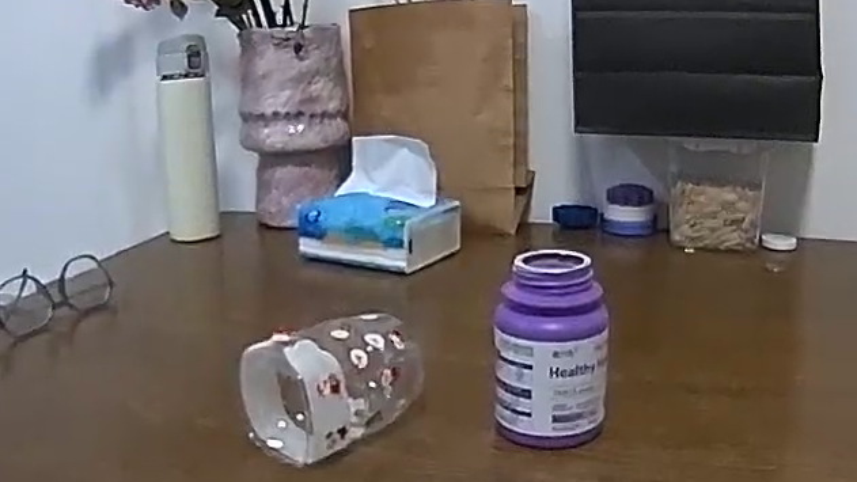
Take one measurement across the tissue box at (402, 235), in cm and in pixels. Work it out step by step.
Actual size ≈ 16.3 cm
Opposite edges: (298, 232), (461, 238)
Apparent size = √((461 - 298)² + (238 - 232)²) = 163 px
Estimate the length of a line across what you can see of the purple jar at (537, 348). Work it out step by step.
Actual size ≈ 6.1 cm
Opposite edges: (495, 348), (607, 348)
Apparent size = 607 - 495 = 112 px
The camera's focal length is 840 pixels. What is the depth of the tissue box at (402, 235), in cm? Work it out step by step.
Depth = focal length · actual size / apparent size = 840 · 16.3 / 163 = 84.0 cm
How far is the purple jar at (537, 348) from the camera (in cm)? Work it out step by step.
Depth = focal length · actual size / apparent size = 840 · 6.1 / 112 = 45.8 cm
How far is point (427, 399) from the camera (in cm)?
51.8
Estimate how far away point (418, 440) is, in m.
0.465
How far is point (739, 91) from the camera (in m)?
0.757
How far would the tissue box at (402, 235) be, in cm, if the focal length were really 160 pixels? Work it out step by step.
Depth = focal length · actual size / apparent size = 160 · 16.3 / 163 = 16.0 cm
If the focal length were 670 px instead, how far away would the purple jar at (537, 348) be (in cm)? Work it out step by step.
Depth = focal length · actual size / apparent size = 670 · 6.1 / 112 = 36.5 cm
